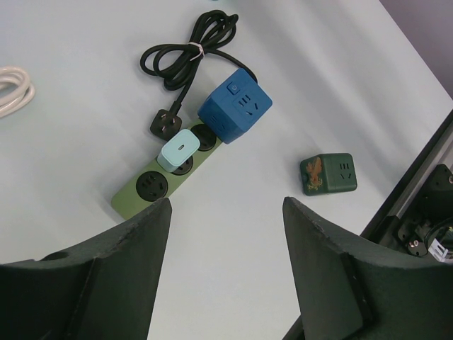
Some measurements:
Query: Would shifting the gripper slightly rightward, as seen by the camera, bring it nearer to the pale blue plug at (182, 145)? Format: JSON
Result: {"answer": "no"}
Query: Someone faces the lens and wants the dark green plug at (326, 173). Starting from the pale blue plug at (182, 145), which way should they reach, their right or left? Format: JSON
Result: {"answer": "left"}
